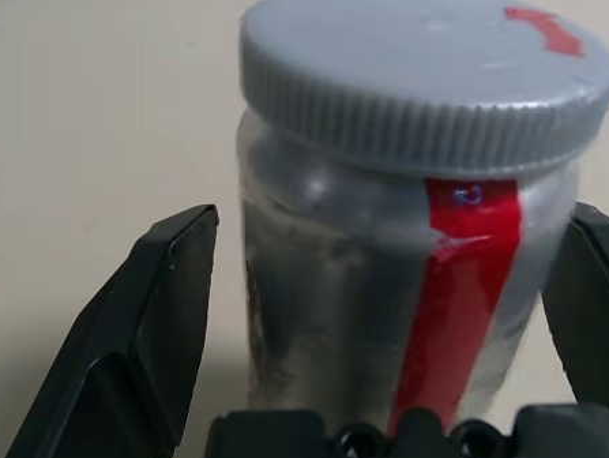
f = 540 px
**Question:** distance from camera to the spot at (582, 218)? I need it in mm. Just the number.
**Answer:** 98

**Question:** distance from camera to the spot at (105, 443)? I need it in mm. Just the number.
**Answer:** 81

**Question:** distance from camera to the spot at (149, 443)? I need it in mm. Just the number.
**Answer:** 90

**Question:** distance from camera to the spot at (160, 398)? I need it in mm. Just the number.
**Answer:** 88

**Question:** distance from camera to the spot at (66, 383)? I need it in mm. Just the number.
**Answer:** 75

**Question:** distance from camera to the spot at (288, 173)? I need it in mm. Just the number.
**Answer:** 71

